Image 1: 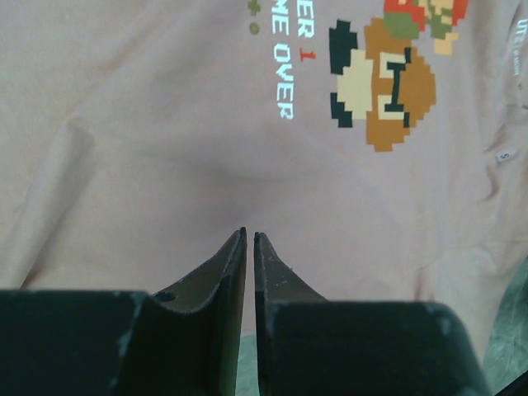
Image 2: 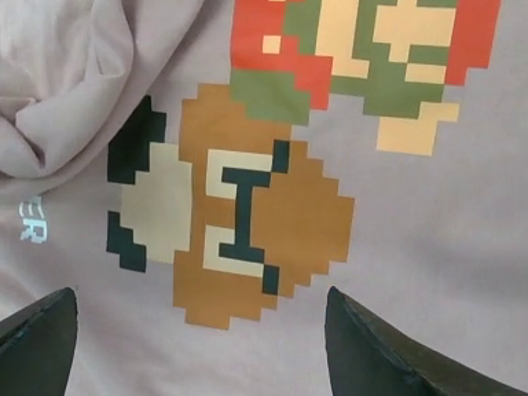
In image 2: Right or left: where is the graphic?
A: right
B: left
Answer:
A
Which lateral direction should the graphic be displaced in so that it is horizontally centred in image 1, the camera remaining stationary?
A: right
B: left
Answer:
B
